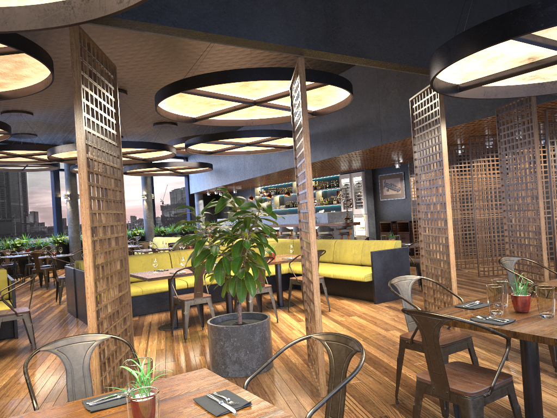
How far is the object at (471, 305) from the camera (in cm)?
326.7
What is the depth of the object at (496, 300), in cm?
297.1
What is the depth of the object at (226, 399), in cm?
183.2
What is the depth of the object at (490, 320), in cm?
284.1
